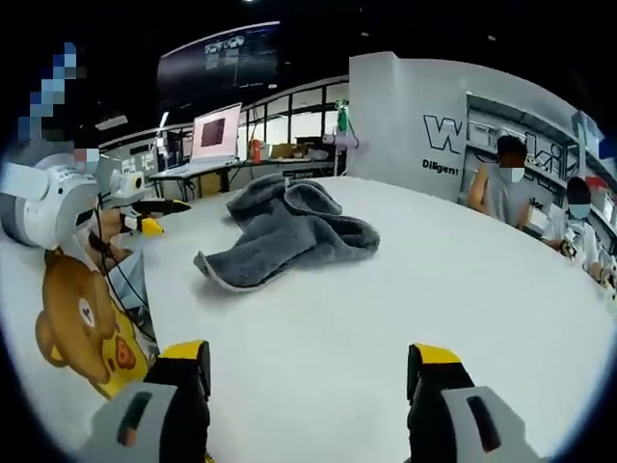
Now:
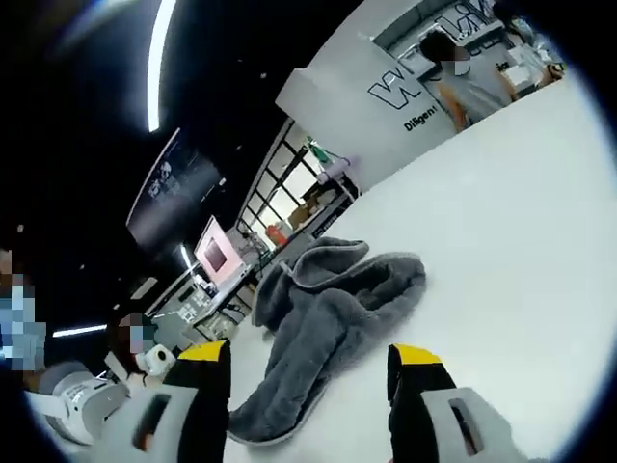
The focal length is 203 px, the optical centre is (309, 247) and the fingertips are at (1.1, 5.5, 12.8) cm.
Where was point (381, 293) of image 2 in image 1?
[347, 240]
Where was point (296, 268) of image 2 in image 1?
[291, 189]
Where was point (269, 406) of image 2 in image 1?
[245, 262]
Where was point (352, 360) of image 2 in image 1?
[315, 263]
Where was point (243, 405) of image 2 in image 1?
[222, 253]
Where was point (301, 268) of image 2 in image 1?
[293, 191]
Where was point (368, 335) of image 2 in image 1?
[334, 255]
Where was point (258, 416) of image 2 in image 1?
[233, 265]
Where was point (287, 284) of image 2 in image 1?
[274, 194]
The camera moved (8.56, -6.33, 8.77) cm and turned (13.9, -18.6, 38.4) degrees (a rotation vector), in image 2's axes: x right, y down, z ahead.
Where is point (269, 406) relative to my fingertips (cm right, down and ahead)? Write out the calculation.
Match in image 1: (245, 262)
Lens distortion: too large to triangulate
Estimated depth ≈ 15.9 cm
Right of the camera ≈ -4.2 cm
Down from the camera ≈ 16.4 cm
Offset = (right, down, depth) − fingertips = (-4.2, 16.4, 15.9) − (1.1, 5.5, 12.8) = (-5.3, 10.9, 3.1) cm
If I closed now, would that point be between the fingertips? no
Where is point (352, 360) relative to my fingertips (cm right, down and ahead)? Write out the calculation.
Match in image 1: (315, 263)
Lens distortion: too large to triangulate
Estimated depth ≈ 18.9 cm
Right of the camera ≈ 4.5 cm
Down from the camera ≈ 12.0 cm
Offset = (right, down, depth) − fingertips = (4.5, 12.0, 18.9) − (1.1, 5.5, 12.8) = (3.4, 6.5, 6.1) cm
If I closed now, would that point be between the fingertips? no
